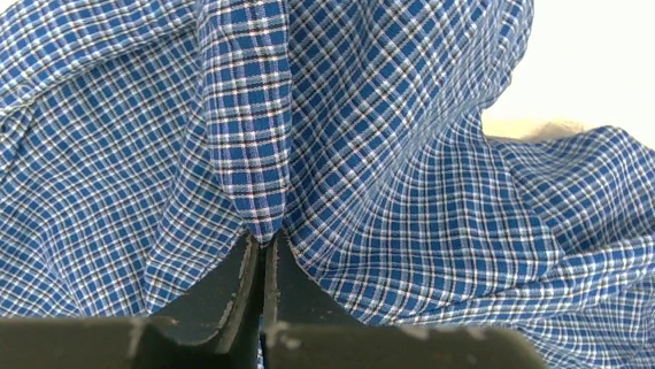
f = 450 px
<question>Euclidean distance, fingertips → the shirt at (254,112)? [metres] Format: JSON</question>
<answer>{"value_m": 0.044}</answer>
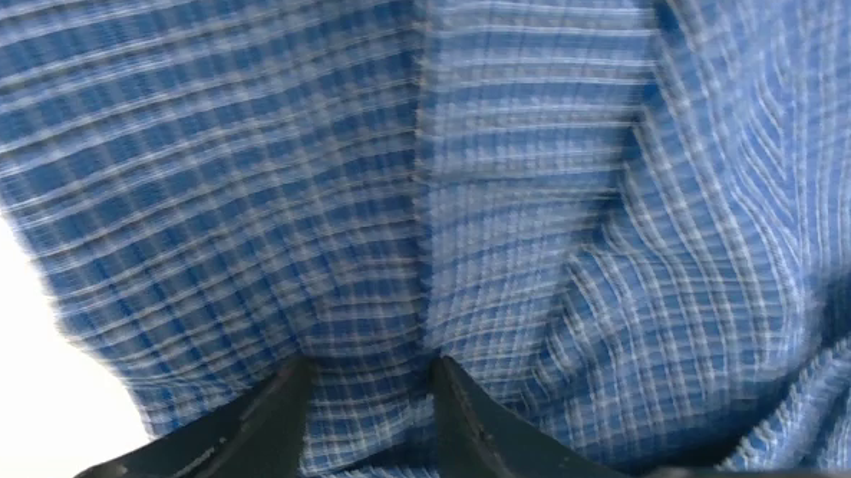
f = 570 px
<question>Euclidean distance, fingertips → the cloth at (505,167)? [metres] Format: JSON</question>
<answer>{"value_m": 0.061}</answer>
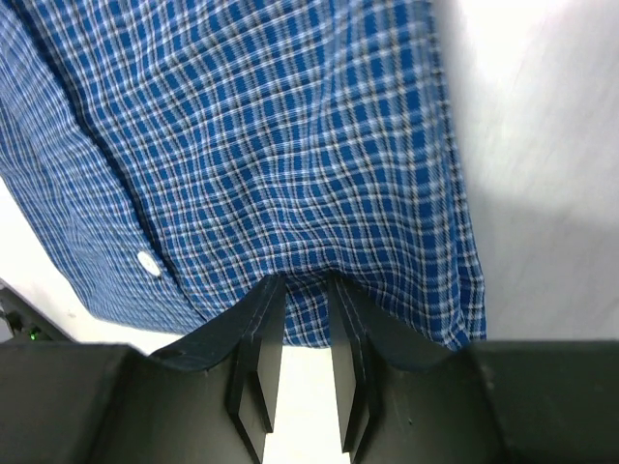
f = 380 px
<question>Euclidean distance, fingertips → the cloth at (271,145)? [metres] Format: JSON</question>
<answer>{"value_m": 0.052}</answer>
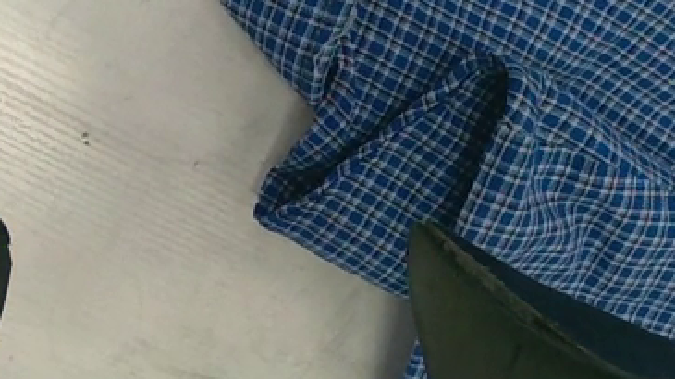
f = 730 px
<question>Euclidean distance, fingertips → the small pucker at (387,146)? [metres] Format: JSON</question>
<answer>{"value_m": 0.099}</answer>
